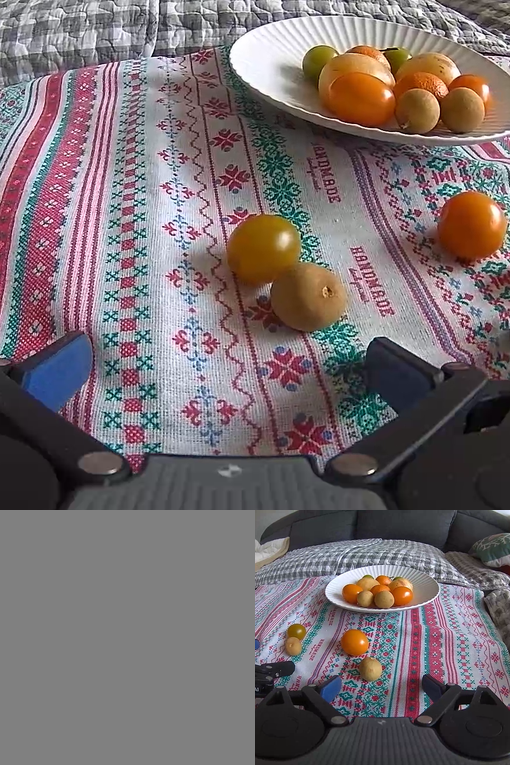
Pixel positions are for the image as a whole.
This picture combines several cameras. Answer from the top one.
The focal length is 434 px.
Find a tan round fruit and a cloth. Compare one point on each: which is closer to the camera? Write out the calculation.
Tan round fruit: at (309, 297), depth: about 15.6 cm
Cloth: at (67, 219), depth: about 20.3 cm
Comparison: 15.6 < 20.3
Closer: tan round fruit
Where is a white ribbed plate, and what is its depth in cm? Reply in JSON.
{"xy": [271, 68], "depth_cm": 28.9}
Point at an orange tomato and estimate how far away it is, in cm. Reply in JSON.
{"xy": [471, 225], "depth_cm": 17.8}
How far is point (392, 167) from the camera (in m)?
0.224
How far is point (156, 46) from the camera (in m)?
0.354
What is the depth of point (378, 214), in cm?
21.4
